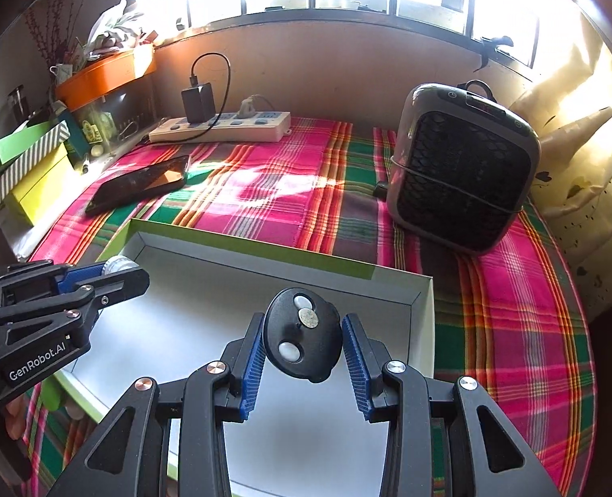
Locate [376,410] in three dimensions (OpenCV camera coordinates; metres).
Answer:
(0.021, 0.048, 0.060)

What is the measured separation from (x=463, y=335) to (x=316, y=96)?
0.446m

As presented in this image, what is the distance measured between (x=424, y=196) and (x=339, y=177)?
12.0cm

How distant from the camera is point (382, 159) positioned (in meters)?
0.312

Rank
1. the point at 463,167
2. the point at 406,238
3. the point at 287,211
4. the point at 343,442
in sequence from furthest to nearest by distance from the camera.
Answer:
the point at 287,211 > the point at 406,238 > the point at 463,167 > the point at 343,442

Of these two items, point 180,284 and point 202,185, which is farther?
point 202,185

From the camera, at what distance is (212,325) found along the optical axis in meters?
0.154

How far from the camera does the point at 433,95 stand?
132mm

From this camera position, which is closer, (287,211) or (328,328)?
(328,328)

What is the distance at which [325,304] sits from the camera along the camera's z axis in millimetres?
123

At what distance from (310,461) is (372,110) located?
1.609ft

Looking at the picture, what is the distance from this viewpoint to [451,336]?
14.9cm

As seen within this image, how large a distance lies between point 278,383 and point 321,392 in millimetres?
26

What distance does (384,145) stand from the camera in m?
0.344

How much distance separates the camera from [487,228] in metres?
0.161

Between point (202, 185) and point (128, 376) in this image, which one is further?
point (202, 185)

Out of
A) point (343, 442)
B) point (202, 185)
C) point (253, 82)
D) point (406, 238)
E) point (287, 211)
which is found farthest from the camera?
point (253, 82)

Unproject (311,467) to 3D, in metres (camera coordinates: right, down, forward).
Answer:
(0.004, 0.120, 0.097)

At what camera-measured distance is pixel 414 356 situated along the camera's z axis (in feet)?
0.423

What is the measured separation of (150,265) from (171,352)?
85 millimetres

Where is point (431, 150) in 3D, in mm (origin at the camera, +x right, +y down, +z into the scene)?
(91, -71, 153)

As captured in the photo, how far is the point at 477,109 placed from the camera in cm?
11.9

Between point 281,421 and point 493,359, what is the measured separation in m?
0.158
